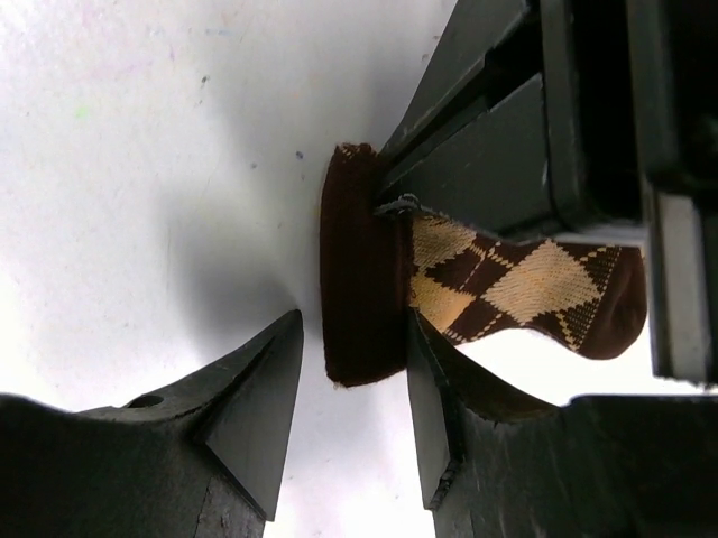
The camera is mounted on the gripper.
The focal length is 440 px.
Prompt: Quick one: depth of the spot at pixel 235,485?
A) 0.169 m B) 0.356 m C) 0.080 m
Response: C)

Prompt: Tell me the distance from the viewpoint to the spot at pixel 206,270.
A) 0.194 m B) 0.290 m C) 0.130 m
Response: C)

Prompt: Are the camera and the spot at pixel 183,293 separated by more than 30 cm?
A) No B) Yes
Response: A)

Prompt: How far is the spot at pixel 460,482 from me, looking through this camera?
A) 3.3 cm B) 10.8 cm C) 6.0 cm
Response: C)

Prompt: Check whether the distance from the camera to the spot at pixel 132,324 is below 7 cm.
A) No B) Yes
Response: A)

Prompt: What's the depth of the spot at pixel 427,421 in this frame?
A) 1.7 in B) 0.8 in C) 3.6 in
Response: C)

